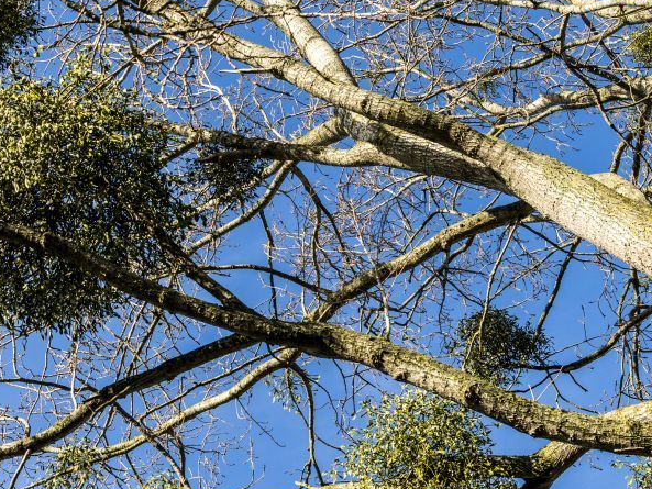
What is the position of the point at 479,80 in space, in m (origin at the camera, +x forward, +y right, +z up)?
(6.43, 0.84, 0.89)

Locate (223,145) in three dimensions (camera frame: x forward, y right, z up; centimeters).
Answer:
(617, -53, 51)

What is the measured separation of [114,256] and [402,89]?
2.54m

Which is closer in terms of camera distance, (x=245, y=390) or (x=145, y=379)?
(x=145, y=379)

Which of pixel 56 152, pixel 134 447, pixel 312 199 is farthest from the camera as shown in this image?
pixel 312 199

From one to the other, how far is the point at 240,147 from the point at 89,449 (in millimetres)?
1752

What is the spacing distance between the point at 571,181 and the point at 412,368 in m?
1.35

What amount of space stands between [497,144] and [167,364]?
1905 mm

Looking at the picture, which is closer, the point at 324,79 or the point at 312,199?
the point at 324,79

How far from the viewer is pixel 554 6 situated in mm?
6297

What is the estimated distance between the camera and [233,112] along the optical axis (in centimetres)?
627

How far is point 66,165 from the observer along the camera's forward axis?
15.1 ft

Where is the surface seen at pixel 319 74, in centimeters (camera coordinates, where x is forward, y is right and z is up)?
(586, -3, 84)

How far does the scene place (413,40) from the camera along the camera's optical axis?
669 cm

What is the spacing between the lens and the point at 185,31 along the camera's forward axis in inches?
208

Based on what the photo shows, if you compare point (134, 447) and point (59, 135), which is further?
point (134, 447)

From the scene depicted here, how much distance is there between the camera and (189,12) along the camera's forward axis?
20.3 feet

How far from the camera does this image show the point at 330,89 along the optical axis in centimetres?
563

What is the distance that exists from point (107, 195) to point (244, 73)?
1870 millimetres

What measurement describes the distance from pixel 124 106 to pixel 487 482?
235 centimetres

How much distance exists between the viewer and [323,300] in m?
6.22

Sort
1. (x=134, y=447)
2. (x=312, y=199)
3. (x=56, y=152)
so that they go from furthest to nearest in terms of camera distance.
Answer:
(x=312, y=199)
(x=134, y=447)
(x=56, y=152)

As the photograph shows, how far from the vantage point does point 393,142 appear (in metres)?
6.05
